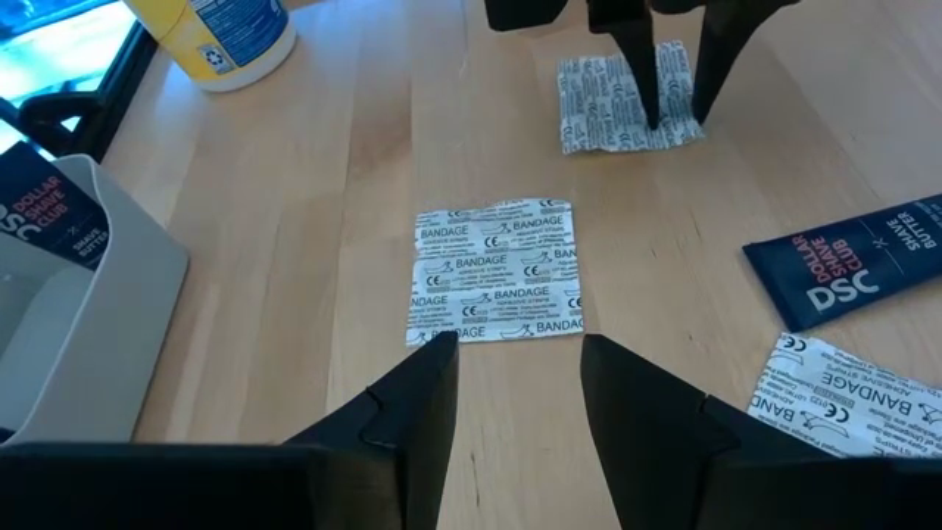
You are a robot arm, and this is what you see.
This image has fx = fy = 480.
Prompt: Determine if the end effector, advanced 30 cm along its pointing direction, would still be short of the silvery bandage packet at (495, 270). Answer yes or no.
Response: no

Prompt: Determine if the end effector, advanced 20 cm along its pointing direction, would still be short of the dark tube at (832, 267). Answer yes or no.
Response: no

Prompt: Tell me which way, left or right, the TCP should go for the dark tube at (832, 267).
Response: right

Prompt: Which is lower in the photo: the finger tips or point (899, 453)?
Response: point (899, 453)

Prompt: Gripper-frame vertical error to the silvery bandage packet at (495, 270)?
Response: 3.2 cm down

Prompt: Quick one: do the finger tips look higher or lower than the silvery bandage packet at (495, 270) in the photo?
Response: lower

